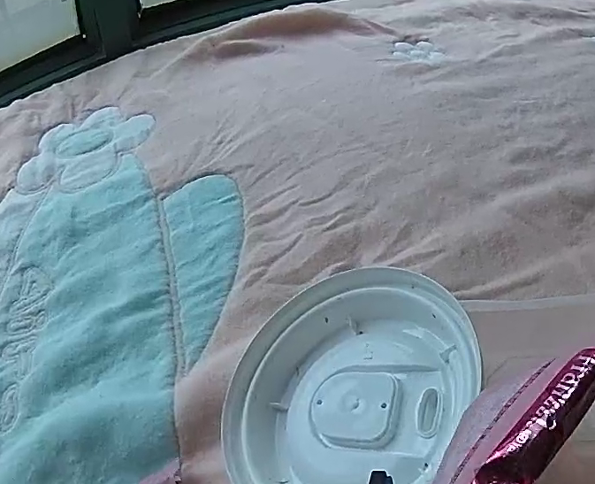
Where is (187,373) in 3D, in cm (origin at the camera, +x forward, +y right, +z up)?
(21.5, -4.6, -5.1)

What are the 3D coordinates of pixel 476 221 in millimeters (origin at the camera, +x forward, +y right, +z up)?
(262, 88, 12)

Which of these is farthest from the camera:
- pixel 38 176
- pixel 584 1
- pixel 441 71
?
pixel 584 1

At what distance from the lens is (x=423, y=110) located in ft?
1.118

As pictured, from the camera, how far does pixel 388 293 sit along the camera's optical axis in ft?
0.622

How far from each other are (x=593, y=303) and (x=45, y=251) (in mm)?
282

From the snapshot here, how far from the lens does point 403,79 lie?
0.373 meters

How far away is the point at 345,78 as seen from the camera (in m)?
0.378

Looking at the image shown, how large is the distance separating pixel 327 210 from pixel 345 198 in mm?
13

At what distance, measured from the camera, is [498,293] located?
0.752 ft

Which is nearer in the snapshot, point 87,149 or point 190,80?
point 87,149

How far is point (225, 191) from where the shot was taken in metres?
0.297

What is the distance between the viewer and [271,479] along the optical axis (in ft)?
0.581

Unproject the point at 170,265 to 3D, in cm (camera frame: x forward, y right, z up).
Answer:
(26.3, -6.3, -1.0)

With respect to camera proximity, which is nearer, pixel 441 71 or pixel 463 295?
pixel 463 295

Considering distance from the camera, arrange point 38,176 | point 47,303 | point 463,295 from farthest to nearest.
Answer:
point 38,176 > point 47,303 > point 463,295

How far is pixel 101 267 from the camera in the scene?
0.266 m

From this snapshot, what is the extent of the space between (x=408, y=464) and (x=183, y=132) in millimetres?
261

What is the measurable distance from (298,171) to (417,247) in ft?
0.283

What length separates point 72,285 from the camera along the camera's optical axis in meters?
0.260

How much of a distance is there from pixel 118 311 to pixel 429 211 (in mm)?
159

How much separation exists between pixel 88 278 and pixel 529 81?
32.2 cm
